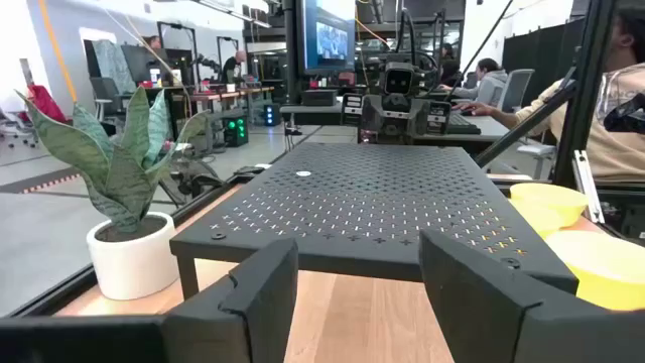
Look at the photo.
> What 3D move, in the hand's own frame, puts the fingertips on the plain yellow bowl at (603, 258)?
12.1 inches to the right, 5.9 inches down, 8.8 inches forward
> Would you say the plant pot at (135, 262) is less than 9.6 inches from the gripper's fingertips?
nope
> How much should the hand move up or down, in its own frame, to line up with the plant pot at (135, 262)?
6.1 inches down
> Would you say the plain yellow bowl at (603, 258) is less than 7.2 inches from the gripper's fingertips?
nope
